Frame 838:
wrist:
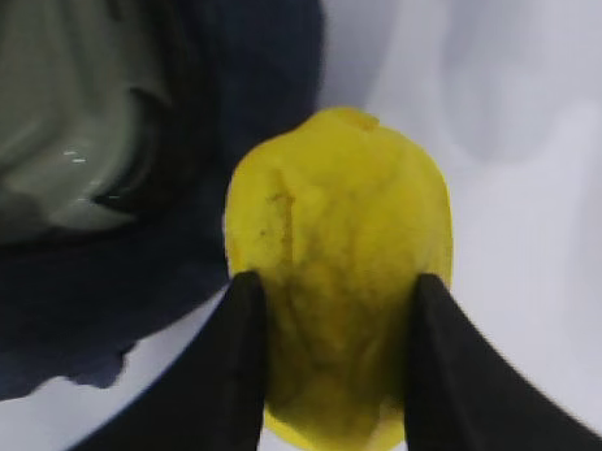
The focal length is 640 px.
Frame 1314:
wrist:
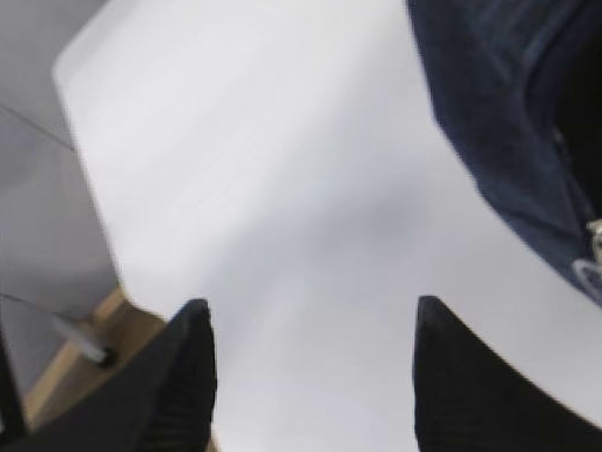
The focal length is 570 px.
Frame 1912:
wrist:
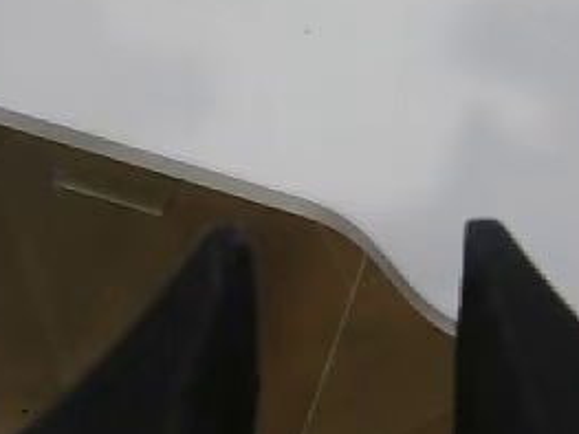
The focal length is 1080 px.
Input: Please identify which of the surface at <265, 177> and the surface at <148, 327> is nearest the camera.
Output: the surface at <148, 327>
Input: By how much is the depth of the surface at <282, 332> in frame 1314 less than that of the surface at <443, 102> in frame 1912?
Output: 5.2 cm
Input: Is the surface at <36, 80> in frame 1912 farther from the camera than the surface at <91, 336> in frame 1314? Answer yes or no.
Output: no
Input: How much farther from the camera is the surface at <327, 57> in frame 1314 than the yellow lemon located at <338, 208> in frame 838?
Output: 30.1 cm
